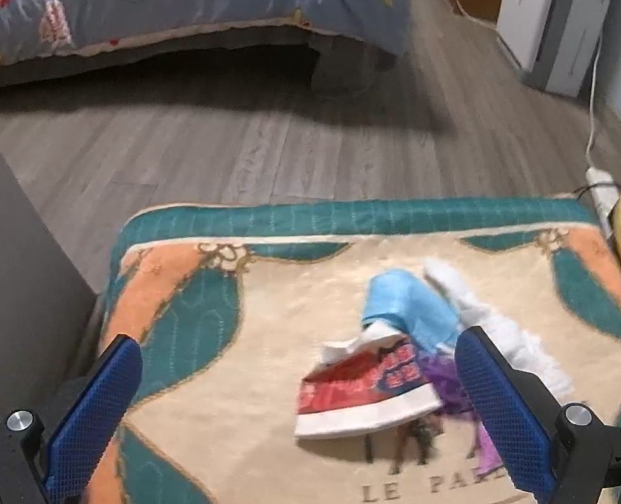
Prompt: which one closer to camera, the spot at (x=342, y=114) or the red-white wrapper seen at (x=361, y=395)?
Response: red-white wrapper seen at (x=361, y=395)

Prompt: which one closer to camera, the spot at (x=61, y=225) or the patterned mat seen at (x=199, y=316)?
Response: patterned mat seen at (x=199, y=316)

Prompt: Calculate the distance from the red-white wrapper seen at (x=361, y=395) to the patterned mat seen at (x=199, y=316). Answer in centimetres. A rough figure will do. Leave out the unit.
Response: 15

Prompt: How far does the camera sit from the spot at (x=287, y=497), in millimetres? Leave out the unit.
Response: 232

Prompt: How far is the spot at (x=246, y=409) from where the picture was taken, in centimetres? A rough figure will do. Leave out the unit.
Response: 27

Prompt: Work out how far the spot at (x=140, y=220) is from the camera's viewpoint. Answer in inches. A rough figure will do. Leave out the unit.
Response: 15

